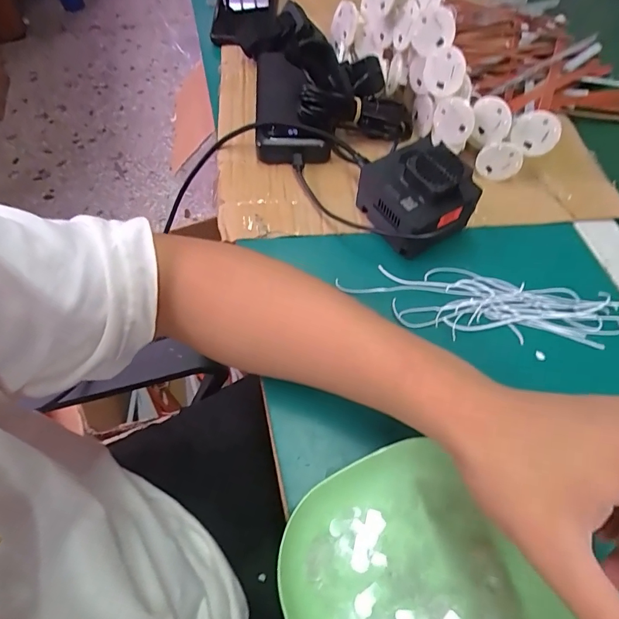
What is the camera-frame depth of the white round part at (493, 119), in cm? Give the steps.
Edge pixels: (487, 95), (487, 145)
Physical span across the view ≈ 4.4 cm
Span in pixels = 145 − 95 = 50 px
Focal length ≈ 420 px
Distance from the camera = focal length × physical span / span in pixels = 420 × 4.4 / 50 = 37.0 cm
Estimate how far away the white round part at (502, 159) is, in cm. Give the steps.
Edge pixels: (475, 161), (523, 161)
Physical span across the view ≈ 4.5 cm
Span in pixels = 523 − 475 = 48 px
Distance from the camera = focal length × physical span / span in pixels = 420 × 4.5 / 48 = 39.4 cm
